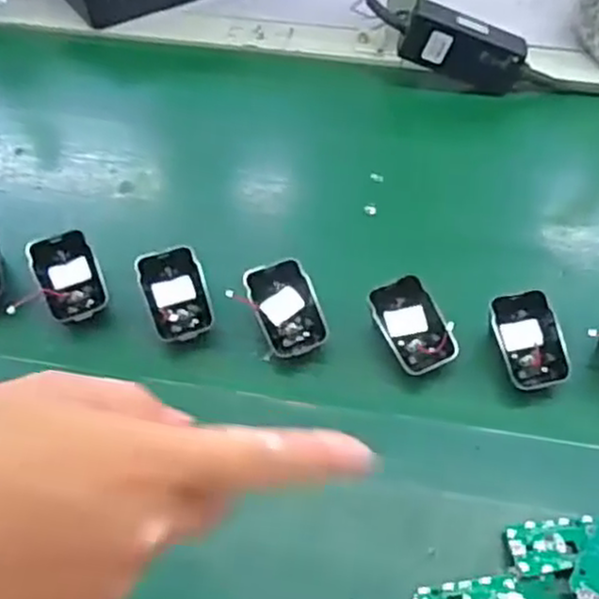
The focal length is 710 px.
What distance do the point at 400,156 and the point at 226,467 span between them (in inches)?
27.84

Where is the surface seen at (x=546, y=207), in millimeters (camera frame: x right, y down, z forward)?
(305, -113, 859)

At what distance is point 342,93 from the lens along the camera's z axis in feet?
2.822

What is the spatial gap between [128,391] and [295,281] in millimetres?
248

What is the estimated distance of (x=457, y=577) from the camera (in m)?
0.409

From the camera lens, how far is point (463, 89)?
27.28 inches

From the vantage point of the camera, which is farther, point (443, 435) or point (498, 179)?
point (498, 179)

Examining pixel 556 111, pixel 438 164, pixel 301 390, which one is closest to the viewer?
pixel 301 390

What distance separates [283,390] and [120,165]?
277 mm

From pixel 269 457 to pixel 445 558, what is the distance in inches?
8.27

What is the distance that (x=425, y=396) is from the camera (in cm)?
50.7

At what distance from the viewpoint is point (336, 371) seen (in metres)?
0.529

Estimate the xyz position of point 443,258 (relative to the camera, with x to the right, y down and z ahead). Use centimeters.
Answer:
(19.4, -5.5, 94.7)

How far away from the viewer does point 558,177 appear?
84.1cm

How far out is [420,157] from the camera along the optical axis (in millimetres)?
893

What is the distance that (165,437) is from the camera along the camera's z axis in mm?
245

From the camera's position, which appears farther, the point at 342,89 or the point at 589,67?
the point at 342,89

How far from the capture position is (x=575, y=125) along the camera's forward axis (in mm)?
804

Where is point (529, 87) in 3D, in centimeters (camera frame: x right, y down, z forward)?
(22.5, -20.6, 68.4)

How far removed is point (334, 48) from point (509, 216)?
1.015ft

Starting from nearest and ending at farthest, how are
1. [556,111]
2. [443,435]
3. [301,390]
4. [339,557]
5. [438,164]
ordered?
1. [339,557]
2. [443,435]
3. [301,390]
4. [556,111]
5. [438,164]

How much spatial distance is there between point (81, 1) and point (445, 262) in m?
0.530
